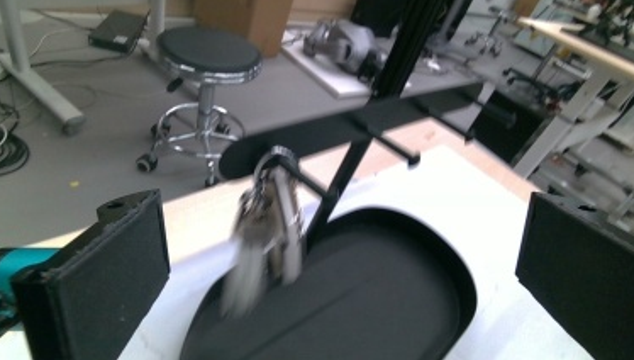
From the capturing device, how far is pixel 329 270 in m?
0.36

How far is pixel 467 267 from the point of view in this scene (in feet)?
1.24

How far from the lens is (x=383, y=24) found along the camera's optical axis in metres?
3.29

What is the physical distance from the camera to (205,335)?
273mm

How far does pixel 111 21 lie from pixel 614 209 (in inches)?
115.15

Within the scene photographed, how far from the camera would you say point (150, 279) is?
0.08 metres

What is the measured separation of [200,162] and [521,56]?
4017mm

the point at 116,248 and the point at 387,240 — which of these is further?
the point at 387,240

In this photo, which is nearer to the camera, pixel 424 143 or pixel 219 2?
pixel 424 143

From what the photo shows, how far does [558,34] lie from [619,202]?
1.11 metres

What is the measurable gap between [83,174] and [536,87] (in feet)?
10.82

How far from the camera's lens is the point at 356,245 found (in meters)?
0.39

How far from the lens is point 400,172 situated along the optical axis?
0.54 m

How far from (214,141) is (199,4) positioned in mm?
1353

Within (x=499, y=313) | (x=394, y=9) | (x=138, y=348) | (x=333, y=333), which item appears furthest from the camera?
(x=394, y=9)

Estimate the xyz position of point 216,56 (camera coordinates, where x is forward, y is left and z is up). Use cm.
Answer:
(107.2, 29.6, 36.0)

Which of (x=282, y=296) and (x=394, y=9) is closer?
(x=282, y=296)

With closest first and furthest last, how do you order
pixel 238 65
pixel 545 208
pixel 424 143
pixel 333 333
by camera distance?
pixel 545 208, pixel 333 333, pixel 424 143, pixel 238 65

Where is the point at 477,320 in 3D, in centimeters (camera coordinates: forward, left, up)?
(36.9, -16.0, -14.0)

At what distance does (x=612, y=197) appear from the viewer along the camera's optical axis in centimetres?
219.3

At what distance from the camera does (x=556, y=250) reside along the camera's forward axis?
0.282 feet

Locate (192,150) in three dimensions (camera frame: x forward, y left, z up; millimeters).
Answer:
(1382, 473, 112)

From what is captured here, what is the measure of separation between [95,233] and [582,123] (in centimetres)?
228.3
